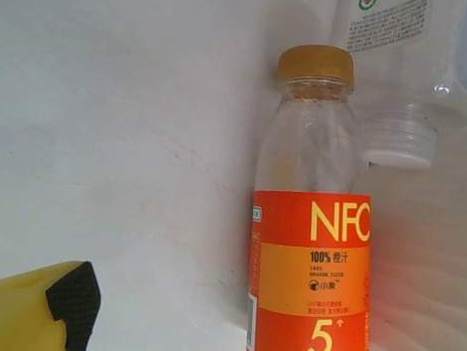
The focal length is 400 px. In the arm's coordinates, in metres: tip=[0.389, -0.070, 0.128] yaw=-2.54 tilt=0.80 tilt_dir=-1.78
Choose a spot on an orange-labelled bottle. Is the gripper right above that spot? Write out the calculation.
Orange-labelled bottle: at (310, 280)
Where the gripper would land: (152, 224)
Gap right in the picture ≈ 0.049 m
Gap up in the picture ≈ -0.022 m
Picture right, in the arm's axes = (cos(yaw), sin(yaw)) = (cos(-2.54), sin(-2.54)) = (-0.824, -0.566)
Picture up, in the arm's axes = (-sin(yaw), cos(yaw)) = (0.566, -0.824)
Move = gap right × picture right + gap up × picture up = 0.049 × (-0.824, -0.566) + (-0.022) × (0.566, -0.824) = (-0.053, -0.010) m
Goal = tip + move = (0.389, -0.070) + (-0.053, -0.010) = (0.336, -0.080) m
Length of the move = √((-0.053)² + (-0.010)²) = 0.054 m
Lined up (within 0.02 m)? 0.054 ≥ 0.02, so no
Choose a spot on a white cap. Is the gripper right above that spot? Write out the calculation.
White cap: at (400, 148)
Where the gripper would land: (152, 224)
Gap right in the picture ≈ 0.113 m
Gap up in the picture ≈ 0.034 m
Picture right, in the arm's axes = (cos(yaw), sin(yaw)) = (cos(-2.54), sin(-2.54)) = (-0.824, -0.566)
Picture up, in the arm's axes = (-sin(yaw), cos(yaw)) = (0.566, -0.824)
Move = gap right × picture right + gap up × picture up = 0.113 × (-0.824, -0.566) + 0.034 × (0.566, -0.824) = (-0.074, -0.092) m
Goal = tip + move = (0.389, -0.070) + (-0.074, -0.092) = (0.315, -0.162) m
Length of the move = √((-0.074)² + (-0.092)²) = 0.118 m
Lined up (within 0.02 m)? 0.118 ≥ 0.02, so no
